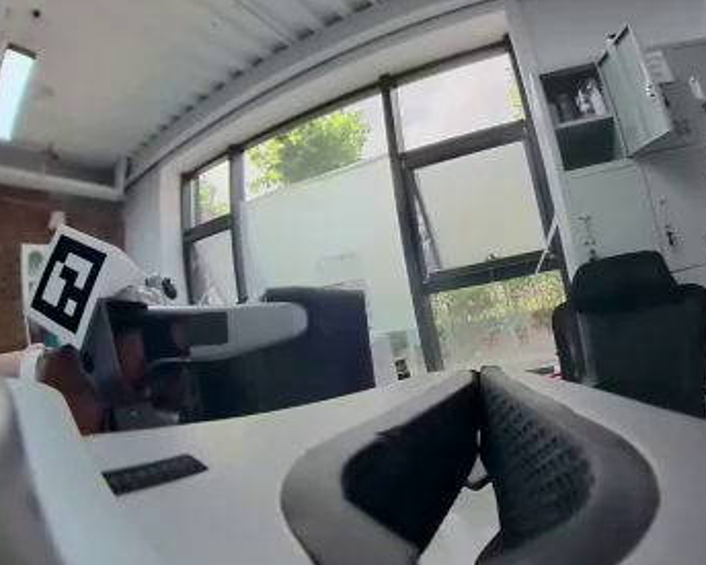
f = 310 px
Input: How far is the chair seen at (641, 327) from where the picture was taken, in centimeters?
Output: About 71.0 centimeters.
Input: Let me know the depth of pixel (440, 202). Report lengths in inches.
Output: About 79.2 inches.
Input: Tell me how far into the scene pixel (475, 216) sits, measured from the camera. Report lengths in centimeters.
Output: About 189.5 centimeters.
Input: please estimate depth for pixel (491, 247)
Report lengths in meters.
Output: About 1.871 meters.
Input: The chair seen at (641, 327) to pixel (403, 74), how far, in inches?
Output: About 88.4 inches.
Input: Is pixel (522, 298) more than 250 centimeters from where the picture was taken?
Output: No.
